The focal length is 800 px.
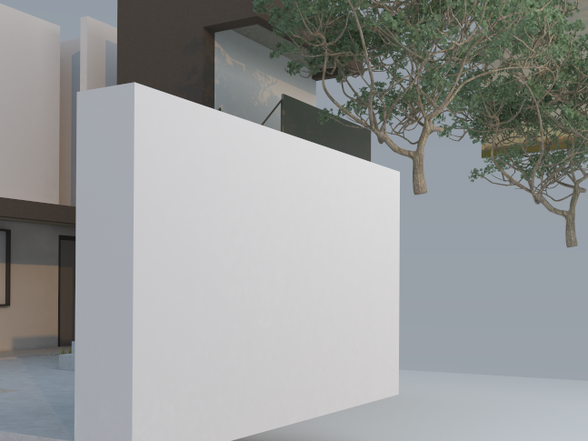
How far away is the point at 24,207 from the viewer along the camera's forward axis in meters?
11.3

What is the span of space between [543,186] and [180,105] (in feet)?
39.2

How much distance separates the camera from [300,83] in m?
15.2

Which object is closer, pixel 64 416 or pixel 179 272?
pixel 179 272

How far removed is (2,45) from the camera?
13.6 metres

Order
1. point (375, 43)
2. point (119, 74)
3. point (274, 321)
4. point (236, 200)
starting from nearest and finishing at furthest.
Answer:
point (236, 200) < point (274, 321) < point (375, 43) < point (119, 74)

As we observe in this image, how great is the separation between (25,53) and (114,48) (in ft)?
5.22

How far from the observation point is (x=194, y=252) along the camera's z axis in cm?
542

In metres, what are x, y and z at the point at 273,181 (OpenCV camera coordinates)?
(-0.17, -0.30, 6.35)

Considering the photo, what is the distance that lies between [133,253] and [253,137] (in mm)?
1628

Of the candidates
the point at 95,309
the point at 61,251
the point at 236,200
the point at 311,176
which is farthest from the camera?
the point at 61,251

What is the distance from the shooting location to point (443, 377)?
16.0 m

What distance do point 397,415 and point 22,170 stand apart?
7.62 metres

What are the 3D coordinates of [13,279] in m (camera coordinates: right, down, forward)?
(-4.77, 1.00, 13.51)

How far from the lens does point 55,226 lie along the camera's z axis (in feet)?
47.3

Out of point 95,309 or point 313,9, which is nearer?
point 95,309

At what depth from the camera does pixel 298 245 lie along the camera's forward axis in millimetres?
6661

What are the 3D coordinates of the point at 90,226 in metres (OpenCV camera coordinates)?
(-1.29, 0.04, 5.08)

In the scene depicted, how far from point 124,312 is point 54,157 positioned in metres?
10.3

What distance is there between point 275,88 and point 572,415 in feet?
24.0

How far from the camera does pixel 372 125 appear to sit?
10.6 m

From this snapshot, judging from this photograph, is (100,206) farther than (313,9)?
No

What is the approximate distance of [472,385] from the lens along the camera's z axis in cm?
1480
